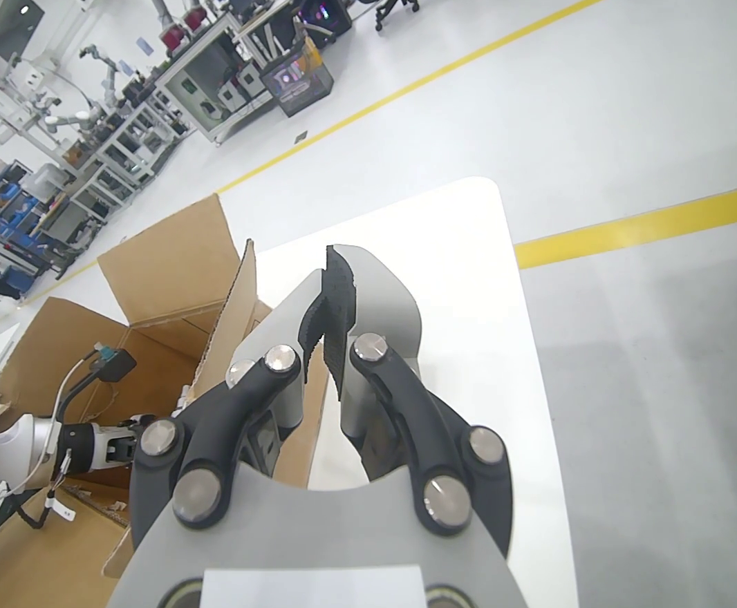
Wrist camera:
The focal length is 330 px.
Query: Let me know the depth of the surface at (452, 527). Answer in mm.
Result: about 58 millimeters
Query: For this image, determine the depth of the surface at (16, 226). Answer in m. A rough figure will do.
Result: about 3.69 meters
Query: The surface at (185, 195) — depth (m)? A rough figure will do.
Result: about 3.08 meters
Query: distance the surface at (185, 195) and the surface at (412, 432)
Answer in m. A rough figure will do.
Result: about 3.72 meters
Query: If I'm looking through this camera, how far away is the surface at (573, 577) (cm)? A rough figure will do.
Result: about 26 centimeters
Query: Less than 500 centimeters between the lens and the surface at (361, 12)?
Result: yes
